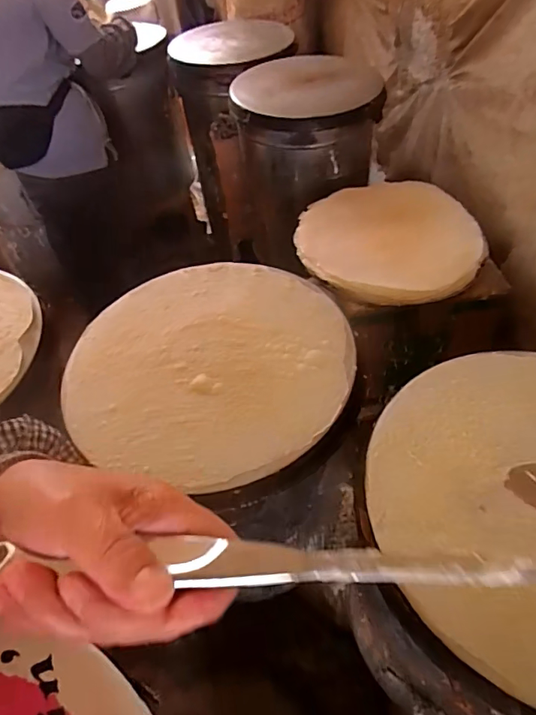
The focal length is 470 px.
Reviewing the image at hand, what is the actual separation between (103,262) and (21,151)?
0.797 m

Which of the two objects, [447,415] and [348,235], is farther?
[348,235]

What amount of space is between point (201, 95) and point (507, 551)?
1569mm

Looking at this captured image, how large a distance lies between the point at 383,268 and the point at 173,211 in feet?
4.333

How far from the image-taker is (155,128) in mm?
1763

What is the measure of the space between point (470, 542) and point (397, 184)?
0.945m

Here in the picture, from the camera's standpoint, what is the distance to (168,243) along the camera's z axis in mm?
2155

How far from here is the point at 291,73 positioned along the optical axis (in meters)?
1.304

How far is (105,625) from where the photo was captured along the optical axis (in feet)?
0.591

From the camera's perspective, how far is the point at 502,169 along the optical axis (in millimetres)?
1042

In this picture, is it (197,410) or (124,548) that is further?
(197,410)

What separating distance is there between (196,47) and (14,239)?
1.079 m

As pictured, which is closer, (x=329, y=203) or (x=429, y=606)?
(x=429, y=606)

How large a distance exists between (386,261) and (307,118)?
41.9 cm

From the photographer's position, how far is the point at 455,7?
3.621 feet

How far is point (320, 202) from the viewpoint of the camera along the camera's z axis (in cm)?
113.4

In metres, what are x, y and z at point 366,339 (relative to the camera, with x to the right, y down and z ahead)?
(0.214, -0.039, 1.009)

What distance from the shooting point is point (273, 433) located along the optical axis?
0.552 meters

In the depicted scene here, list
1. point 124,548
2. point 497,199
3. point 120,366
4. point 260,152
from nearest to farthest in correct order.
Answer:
point 124,548 → point 120,366 → point 497,199 → point 260,152

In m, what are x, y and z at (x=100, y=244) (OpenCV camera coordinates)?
(-0.722, -0.488, 2.073)

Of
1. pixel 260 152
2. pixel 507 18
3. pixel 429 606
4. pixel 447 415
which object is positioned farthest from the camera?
pixel 260 152

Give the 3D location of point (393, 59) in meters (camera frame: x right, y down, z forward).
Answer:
(0.379, -0.893, 1.417)

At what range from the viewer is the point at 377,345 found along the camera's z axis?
102.7cm
